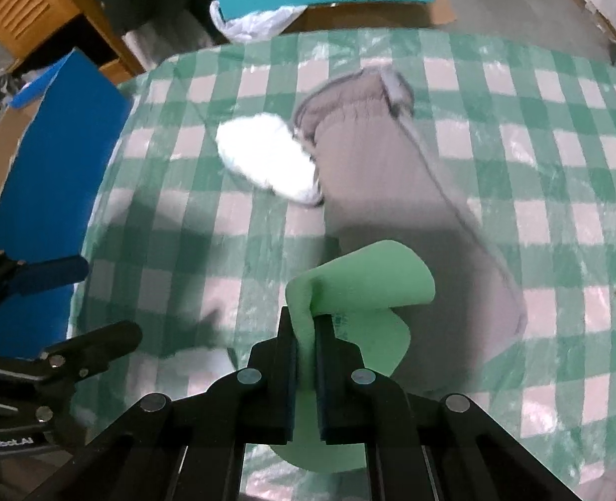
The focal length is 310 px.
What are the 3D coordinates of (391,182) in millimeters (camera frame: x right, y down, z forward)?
(50, -41, 176)

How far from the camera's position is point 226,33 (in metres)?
0.404

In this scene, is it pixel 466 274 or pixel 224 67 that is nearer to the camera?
pixel 466 274

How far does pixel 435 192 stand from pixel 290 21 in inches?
15.47

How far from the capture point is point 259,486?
0.150 meters

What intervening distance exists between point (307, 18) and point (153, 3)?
1.075ft

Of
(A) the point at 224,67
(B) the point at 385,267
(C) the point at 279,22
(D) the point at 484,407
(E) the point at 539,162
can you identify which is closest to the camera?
(B) the point at 385,267

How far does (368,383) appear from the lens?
0.076 m

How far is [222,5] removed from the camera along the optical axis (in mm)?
365

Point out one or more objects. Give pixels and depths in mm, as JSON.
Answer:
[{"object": "table", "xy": [564, 227], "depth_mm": 177}, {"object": "light green soft sheet", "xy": [365, 277], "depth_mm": 132}]

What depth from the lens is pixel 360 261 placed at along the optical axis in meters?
0.134

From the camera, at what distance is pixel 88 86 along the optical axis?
0.224 metres

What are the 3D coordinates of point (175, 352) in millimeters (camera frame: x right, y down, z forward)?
(-99, 78, 207)

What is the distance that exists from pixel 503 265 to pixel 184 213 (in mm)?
240

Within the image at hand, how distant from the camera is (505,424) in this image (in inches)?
5.68

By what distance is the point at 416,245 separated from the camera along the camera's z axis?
17.3cm

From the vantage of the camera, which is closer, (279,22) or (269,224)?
(269,224)

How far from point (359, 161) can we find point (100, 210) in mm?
247
